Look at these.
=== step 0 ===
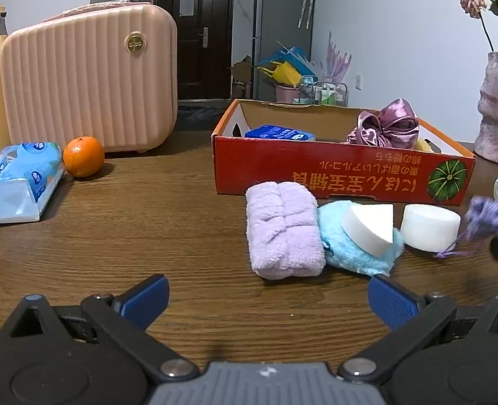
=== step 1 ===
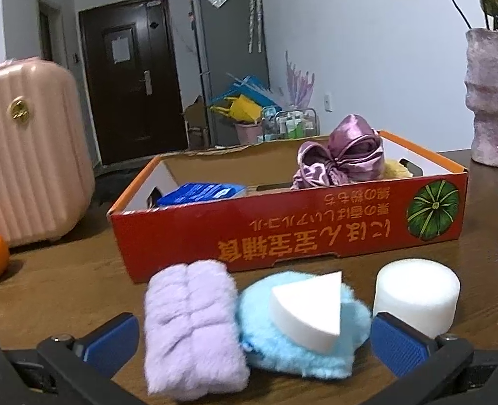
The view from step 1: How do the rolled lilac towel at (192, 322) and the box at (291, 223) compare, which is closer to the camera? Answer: the rolled lilac towel
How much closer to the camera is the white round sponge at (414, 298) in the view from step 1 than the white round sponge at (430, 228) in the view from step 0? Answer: 4.3 cm
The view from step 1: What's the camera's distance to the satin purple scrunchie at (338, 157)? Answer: 34.4 cm
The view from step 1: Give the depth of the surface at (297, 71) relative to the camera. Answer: 221.1 cm
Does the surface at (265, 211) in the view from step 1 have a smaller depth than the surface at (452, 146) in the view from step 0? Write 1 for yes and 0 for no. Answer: 1
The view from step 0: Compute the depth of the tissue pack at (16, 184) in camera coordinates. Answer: 27.6 cm
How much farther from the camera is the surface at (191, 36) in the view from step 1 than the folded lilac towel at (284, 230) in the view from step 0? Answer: 404.6 cm
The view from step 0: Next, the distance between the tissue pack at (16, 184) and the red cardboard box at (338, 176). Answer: 36.5 cm
